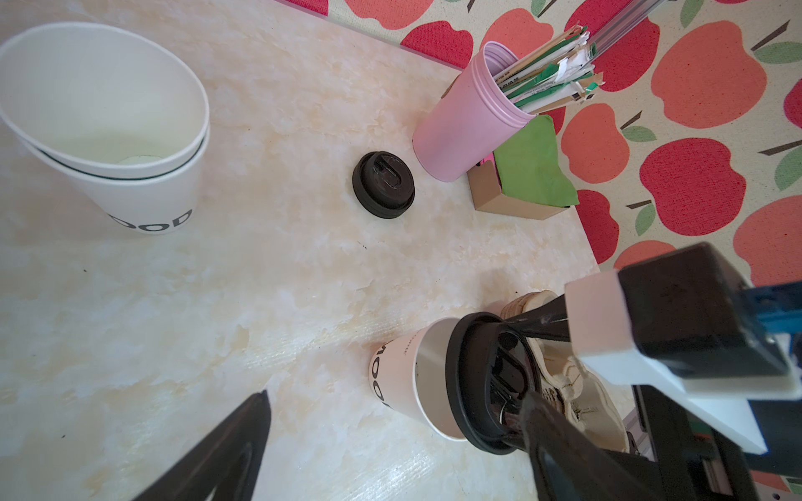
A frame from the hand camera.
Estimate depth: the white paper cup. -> About 23.1 centimetres.
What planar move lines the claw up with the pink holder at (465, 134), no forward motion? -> Right by 9.5 centimetres, up by 4.2 centimetres.
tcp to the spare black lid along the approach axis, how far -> About 29.4 centimetres.
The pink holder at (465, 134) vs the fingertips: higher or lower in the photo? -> Higher.
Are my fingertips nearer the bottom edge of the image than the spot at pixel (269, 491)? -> No.
